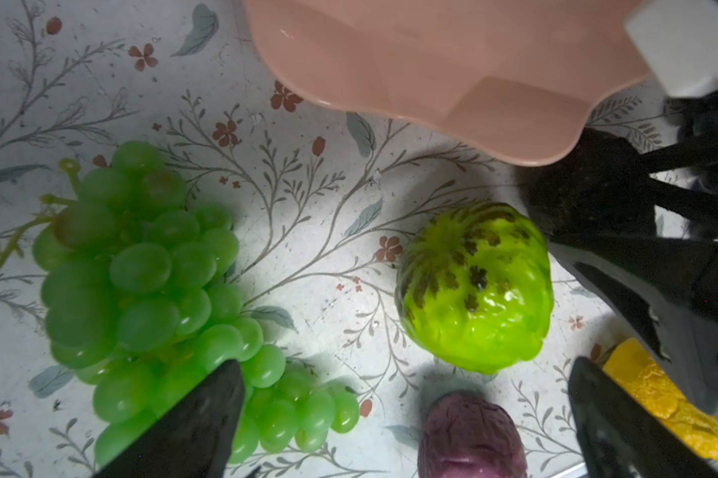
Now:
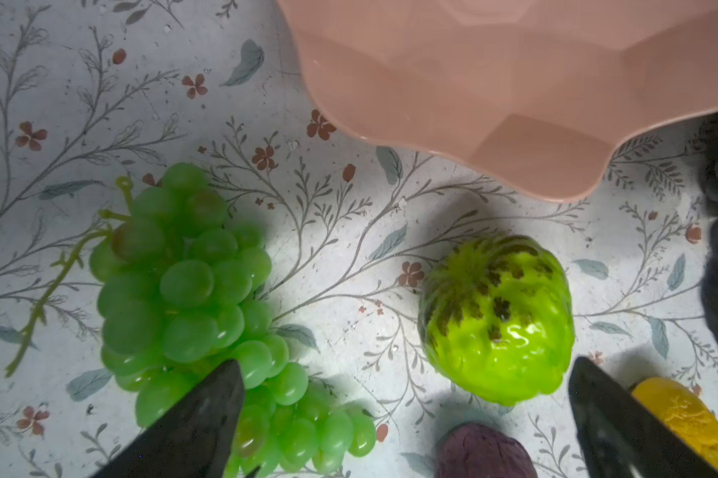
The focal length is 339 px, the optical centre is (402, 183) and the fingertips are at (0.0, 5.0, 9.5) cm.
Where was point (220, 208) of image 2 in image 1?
[180, 188]
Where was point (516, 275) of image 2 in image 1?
[492, 242]
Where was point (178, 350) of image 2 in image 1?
[136, 339]
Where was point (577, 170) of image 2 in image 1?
[554, 132]
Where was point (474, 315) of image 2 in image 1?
[450, 285]
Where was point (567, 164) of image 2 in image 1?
[543, 127]
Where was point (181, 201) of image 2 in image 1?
[134, 182]
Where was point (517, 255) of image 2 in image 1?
[493, 222]
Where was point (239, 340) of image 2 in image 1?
[206, 324]
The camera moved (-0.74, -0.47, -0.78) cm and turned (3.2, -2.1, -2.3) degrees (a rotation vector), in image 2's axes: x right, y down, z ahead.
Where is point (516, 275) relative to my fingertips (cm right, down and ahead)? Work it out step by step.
Match in image 1: (492, 242)
Lens distortion: small
With the camera's turn undone = (492, 242) rotated by (-3.2, 2.1, 2.3) degrees = (504, 266)
Shift in x = 504 - 516 = -12 px
Pixels from centre = 504 - 402 = 102 px
Depth = (focal length * move right - pixels from centre * move ahead) / shift = (339 * (-0.74) - 102 * (-0.78)) / (-12) = (-250.86 - (-79.56)) / (-12) = -171.3 / (-12) = 14.3 cm
Right of the camera: about 4.8 cm
Down from the camera: about 3.6 cm
From the fingertips = (right, down, depth) - fingertips = (4.8, 3.6, 14.3) - (0.0, 5.0, 9.5) = (4.8, -1.4, 4.8) cm
Between the fingers? no
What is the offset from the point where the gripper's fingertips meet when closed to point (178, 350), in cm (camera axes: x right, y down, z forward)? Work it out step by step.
Match in image 1: (136, 339)
Lens distortion: small
With the camera's turn undone = (136, 339) rotated by (-3.2, 2.1, 2.3) degrees = (143, 347)
Shift in x = 143 - 178 = -35 px
Pixels from centre = 143 - 402 = -259 px
Depth = (focal length * move right - pixels from centre * move ahead) / shift = (339 * (-0.74) - (-259) * (-0.78)) / (-35) = (-250.86 - 202.02) / (-35) = -452.88 / (-35) = 12.9 cm
Right of the camera: about -8.6 cm
Down from the camera: about 6.0 cm
From the fingertips = (right, down, depth) - fingertips = (-8.6, 6.0, 12.9) - (0.0, 5.0, 9.5) = (-8.6, 1.0, 3.4) cm
Between the fingers? no
